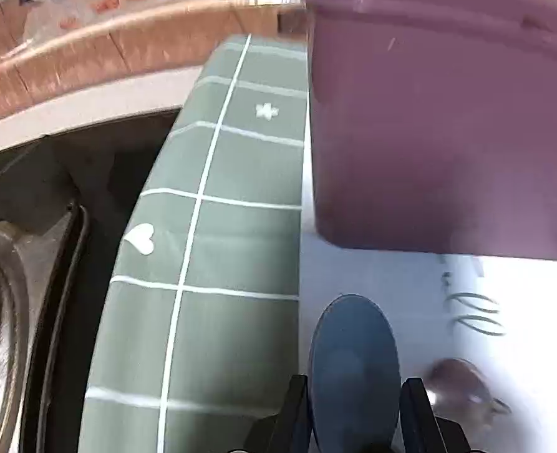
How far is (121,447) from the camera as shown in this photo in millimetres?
109

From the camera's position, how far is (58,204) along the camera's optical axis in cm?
17.9

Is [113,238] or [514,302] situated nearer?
[514,302]

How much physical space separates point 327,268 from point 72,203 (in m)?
0.139

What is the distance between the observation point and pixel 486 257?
0.158 metres

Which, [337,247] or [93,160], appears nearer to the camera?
[337,247]

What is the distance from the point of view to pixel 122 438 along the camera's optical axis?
0.111 meters

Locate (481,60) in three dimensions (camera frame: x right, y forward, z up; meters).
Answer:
(0.054, 0.091, 0.050)

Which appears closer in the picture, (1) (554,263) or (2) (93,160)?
(1) (554,263)

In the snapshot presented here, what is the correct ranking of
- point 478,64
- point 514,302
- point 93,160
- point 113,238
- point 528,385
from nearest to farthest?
point 478,64 < point 528,385 < point 514,302 < point 113,238 < point 93,160

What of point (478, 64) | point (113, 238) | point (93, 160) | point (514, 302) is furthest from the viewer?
point (93, 160)

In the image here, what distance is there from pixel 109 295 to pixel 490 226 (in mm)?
160

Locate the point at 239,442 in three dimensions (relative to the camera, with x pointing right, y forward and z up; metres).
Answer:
(-0.016, 0.116, -0.072)

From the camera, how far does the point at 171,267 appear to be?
158mm

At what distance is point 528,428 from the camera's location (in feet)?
0.355

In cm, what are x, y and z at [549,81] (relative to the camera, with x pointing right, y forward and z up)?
(7.7, 8.9, 4.8)

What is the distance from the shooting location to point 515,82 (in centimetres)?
9.3

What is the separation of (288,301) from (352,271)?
31mm

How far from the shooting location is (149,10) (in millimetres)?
266

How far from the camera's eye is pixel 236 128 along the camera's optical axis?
0.702ft

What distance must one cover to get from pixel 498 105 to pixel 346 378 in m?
0.099

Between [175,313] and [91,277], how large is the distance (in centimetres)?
5.5

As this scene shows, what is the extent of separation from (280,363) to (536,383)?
0.343ft
